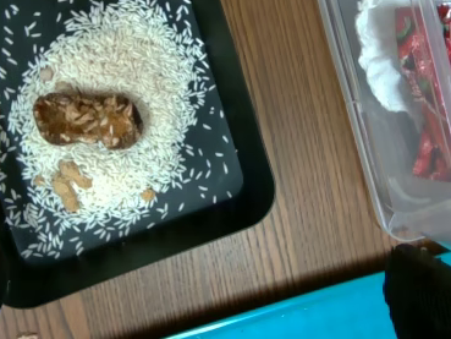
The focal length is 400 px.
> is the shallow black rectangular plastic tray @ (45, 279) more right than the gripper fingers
no
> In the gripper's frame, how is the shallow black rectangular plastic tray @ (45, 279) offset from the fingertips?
left: 10.2 cm, down: 14.1 cm, forward: 12.1 cm
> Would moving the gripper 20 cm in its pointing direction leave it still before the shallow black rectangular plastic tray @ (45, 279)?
no
